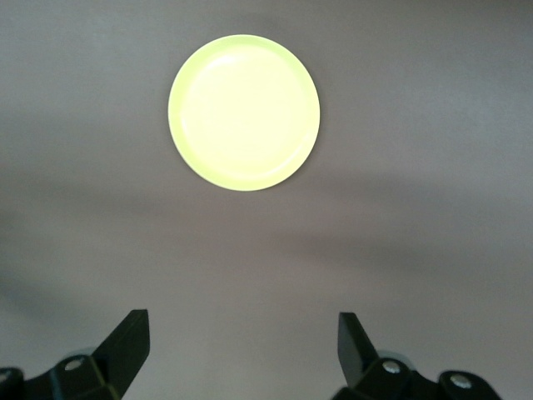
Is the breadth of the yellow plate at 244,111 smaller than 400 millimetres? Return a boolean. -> True
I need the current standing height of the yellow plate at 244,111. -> 17 millimetres.
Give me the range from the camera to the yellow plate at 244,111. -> 403 millimetres.
